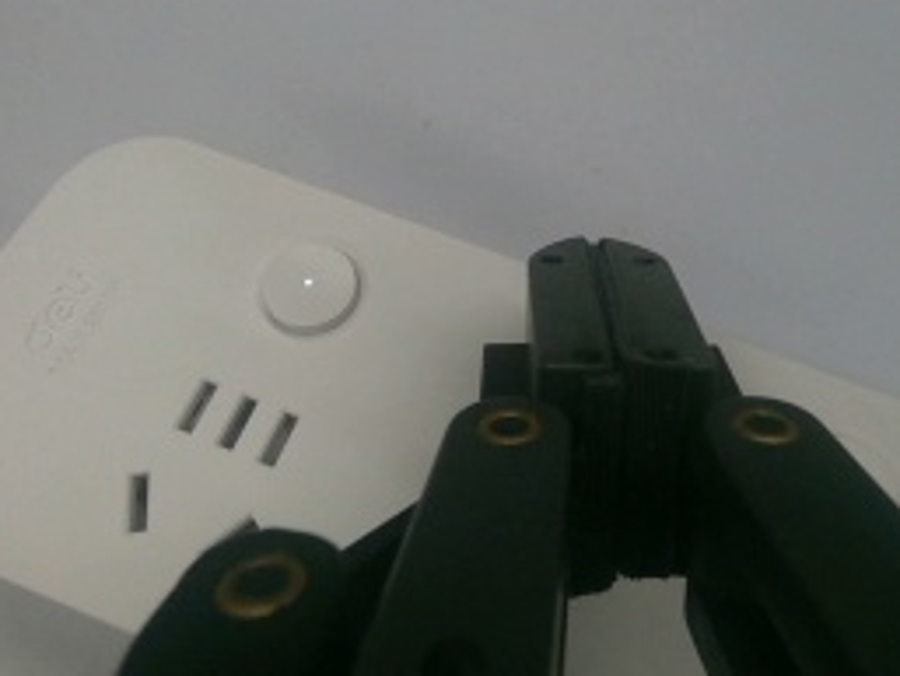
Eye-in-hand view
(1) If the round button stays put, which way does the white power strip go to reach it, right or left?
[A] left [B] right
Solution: B
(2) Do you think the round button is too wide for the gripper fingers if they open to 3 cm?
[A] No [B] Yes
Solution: A
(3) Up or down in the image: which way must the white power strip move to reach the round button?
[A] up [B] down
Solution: A
